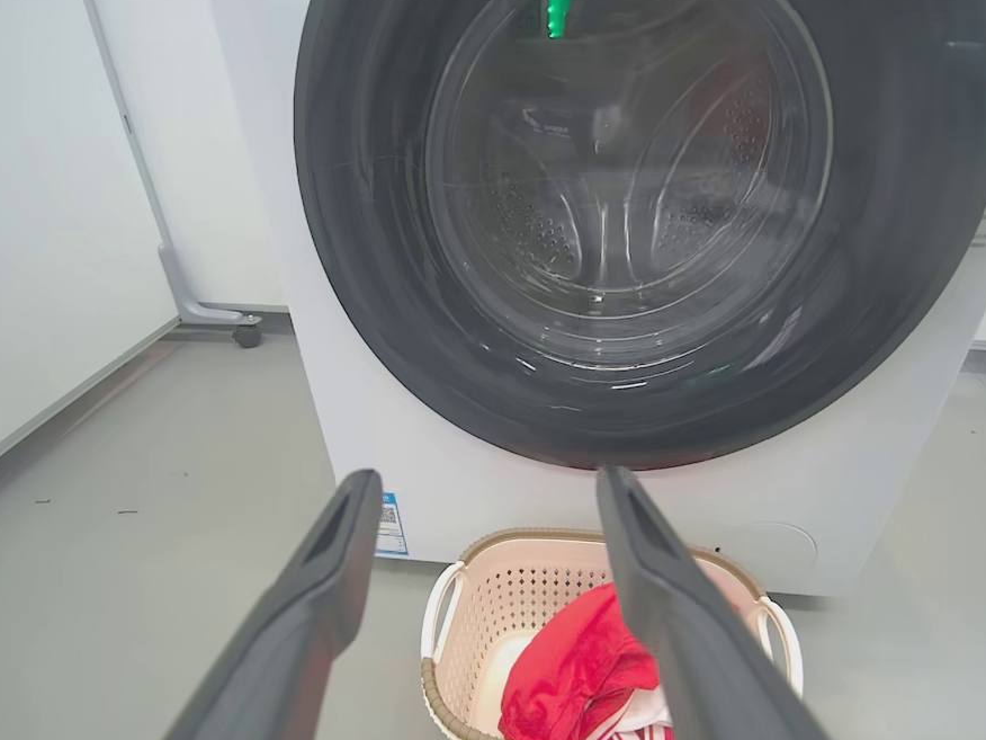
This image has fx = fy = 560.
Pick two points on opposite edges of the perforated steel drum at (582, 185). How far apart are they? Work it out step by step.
Real size ≈ 28.7 cm
Opposite edges: (430, 185), (824, 185)
Size in the image = 824 - 430 = 394 px
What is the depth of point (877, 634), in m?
0.571
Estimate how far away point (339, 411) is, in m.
0.571
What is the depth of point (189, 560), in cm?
71.2
